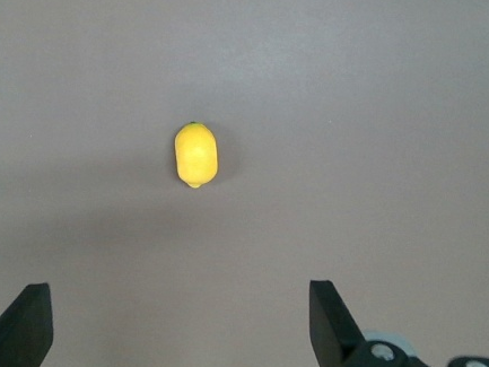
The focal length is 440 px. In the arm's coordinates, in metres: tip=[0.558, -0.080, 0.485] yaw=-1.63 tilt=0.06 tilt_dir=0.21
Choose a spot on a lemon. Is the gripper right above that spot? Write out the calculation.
Lemon: pixel (195, 142)
Spot straight below the gripper: (203, 155)
Offset right in the picture ≈ -0.010 m
Offset up in the picture ≈ 0.017 m
Picture right, in the arm's axes = (cos(yaw), sin(yaw)) = (cos(-1.63), sin(-1.63)) = (-0.059, -0.998)
Picture up, in the arm's axes = (-sin(yaw), cos(yaw)) = (0.998, -0.059)
Move = offset right × picture right + offset up × picture up = -0.010 × (-0.059, -0.998) + 0.017 × (0.998, -0.059) = (0.018, 0.009) m
Target = tip + move = (0.558, -0.080) + (0.018, 0.009) = (0.576, -0.071) m
Distance to move = √(0.018² + 0.009²) = 0.02012 m
Lined up (within 0.02 m)? 0.02012 ≥ 0.02, so no
